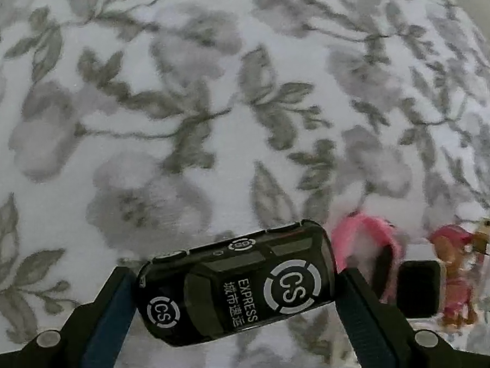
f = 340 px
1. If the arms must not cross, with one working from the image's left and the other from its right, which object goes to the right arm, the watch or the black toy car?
the watch
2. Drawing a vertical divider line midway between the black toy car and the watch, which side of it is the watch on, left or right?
right
